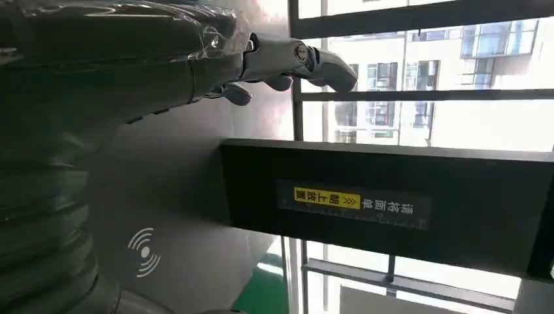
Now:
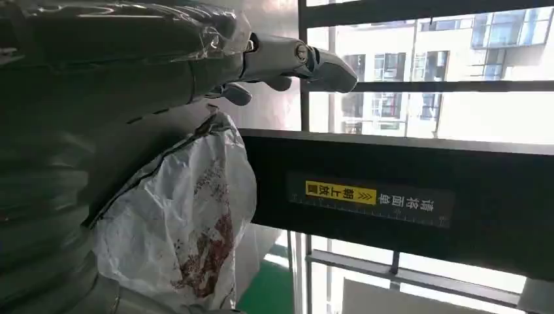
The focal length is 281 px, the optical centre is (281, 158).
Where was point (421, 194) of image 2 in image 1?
[400, 198]
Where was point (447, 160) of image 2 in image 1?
[423, 166]
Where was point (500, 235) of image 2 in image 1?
[475, 236]
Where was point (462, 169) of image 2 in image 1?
[438, 174]
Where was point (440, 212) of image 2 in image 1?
[419, 215]
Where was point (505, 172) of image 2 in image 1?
[476, 177]
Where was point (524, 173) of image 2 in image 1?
[493, 177]
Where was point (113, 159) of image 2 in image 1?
[112, 167]
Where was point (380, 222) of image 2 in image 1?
[364, 226]
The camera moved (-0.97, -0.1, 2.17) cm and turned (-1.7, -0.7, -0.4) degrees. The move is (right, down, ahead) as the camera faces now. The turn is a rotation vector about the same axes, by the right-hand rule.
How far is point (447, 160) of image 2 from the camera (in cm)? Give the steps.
Match in image 1: (423, 166)
Lens distortion: small
With the camera's turn undone = (423, 166) rotated by (1.7, 0.7, 0.4) degrees = (427, 159)
Parallax in x = 427 - 447 = -20 px
Pixels from centre = 427 - 281 = 146 px
Depth = (focal length · move right - pixels from centre · move ahead) / parallax = (281 · (-0.97) - 146 · 2.17) / (-20) = (-272.57 - 316.82) / (-20) = -589.39 / (-20) = 29.5 cm
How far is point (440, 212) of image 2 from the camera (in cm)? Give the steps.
Match in image 1: (419, 215)
Lens distortion: small
With the camera's turn undone = (419, 215) rotated by (1.7, 0.7, 0.4) degrees = (422, 208)
Parallax in x = 422 - 440 = -18 px
Pixels from centre = 422 - 281 = 141 px
Depth = (focal length · move right - pixels from centre · move ahead) / parallax = (281 · (-0.97) - 141 · 2.17) / (-18) = (-272.57 - 305.97) / (-18) = -578.54 / (-18) = 32.1 cm
